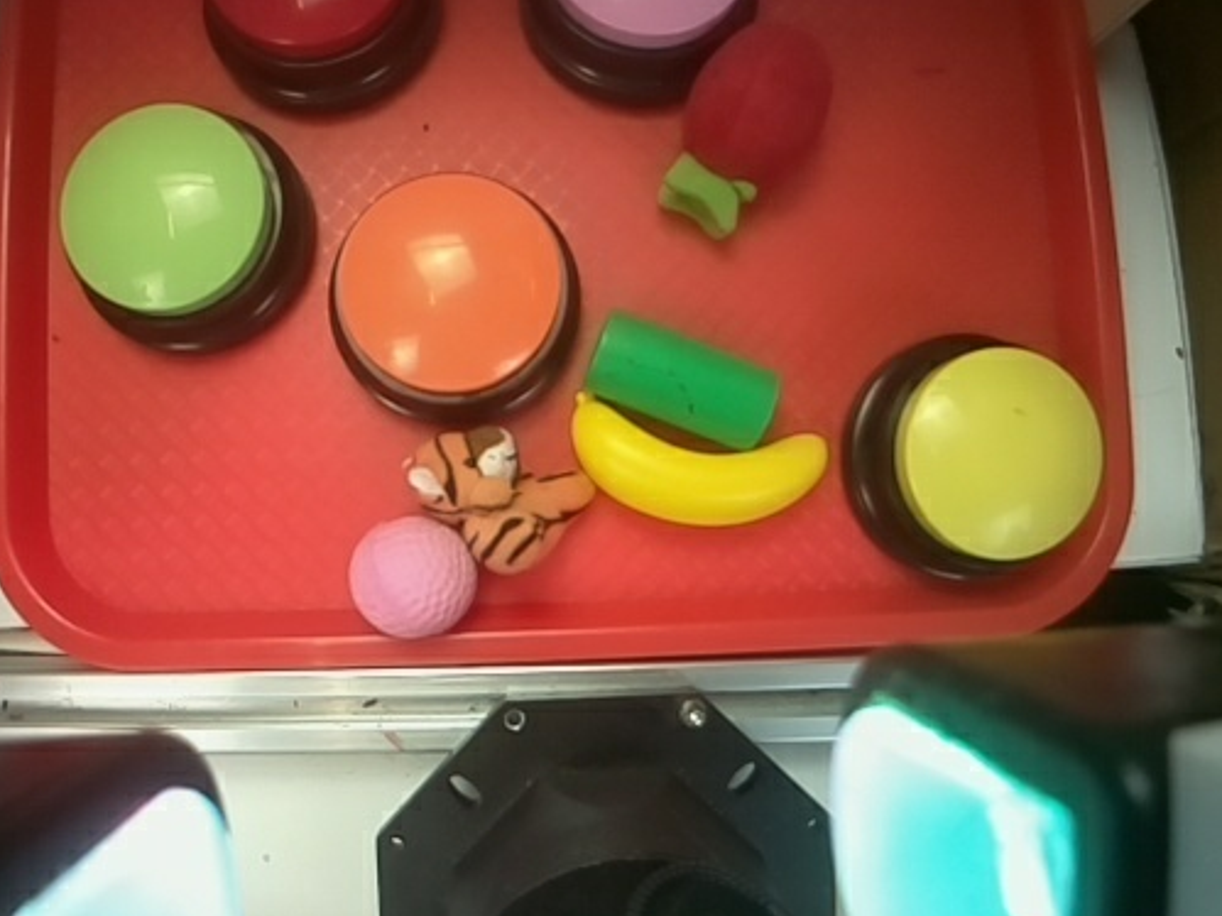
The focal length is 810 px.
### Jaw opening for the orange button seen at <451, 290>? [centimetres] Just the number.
8

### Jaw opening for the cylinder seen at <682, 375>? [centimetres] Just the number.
3

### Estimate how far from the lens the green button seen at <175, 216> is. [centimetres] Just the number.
26

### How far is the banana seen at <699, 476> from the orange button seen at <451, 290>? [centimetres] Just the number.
10

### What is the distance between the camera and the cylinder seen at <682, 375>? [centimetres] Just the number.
27

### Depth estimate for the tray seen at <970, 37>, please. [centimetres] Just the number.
30

